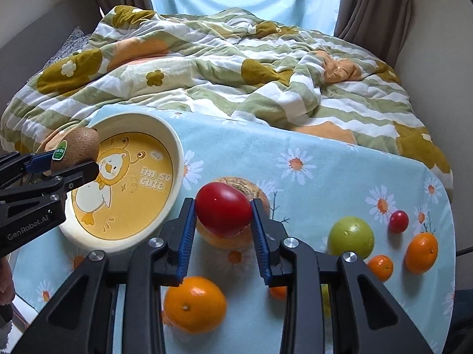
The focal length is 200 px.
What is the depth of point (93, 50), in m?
0.636
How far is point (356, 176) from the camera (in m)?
0.236
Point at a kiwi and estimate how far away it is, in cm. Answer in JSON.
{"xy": [78, 147], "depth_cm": 14.7}
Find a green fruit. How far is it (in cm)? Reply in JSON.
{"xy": [350, 234], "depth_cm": 15.5}
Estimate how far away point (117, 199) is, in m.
0.228
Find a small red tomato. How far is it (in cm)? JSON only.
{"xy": [223, 209], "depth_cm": 10.4}
